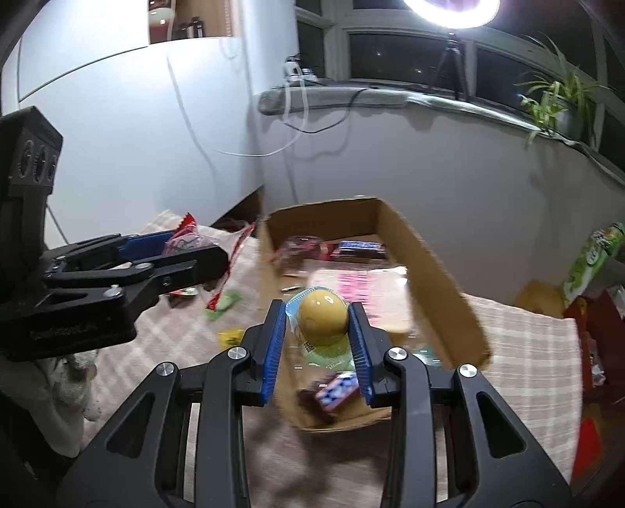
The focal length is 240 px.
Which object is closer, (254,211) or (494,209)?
(494,209)

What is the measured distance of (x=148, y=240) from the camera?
14.5cm

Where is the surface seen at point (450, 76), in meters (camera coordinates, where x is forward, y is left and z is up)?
(0.429, -0.353, 0.438)

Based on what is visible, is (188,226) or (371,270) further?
(371,270)

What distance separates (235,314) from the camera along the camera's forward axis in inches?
10.28

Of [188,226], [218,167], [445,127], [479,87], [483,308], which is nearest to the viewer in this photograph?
[188,226]

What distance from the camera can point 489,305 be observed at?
23.7 cm

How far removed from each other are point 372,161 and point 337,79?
85.1 centimetres

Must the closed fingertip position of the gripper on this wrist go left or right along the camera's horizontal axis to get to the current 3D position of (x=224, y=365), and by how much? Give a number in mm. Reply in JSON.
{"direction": "left", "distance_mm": 32}

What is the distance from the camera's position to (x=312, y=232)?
335 millimetres

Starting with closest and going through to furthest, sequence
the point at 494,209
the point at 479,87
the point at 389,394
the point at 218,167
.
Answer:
the point at 389,394, the point at 494,209, the point at 218,167, the point at 479,87

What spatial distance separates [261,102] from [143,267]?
665 mm

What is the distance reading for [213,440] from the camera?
41 millimetres

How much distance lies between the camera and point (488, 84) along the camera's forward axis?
752 millimetres

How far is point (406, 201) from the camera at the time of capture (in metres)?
0.61

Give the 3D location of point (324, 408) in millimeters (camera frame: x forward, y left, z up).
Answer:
(156, -8, -125)

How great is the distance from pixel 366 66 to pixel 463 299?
1336 millimetres

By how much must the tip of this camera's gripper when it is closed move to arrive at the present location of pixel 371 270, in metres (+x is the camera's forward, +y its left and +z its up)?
(0.112, -0.058, 0.013)

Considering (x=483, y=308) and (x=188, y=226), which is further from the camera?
(x=483, y=308)

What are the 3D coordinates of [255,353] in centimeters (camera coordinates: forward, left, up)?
(8.2, 2.2, -4.0)

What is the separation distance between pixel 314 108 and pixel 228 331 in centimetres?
57.0

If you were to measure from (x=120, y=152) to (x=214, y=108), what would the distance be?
11.07 inches

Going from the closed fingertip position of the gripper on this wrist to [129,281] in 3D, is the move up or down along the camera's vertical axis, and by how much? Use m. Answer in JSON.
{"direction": "up", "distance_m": 0.021}

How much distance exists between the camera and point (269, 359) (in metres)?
0.08

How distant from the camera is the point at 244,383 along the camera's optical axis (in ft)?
0.23

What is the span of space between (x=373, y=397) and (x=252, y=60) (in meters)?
0.80

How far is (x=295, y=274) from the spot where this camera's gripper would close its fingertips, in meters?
0.16
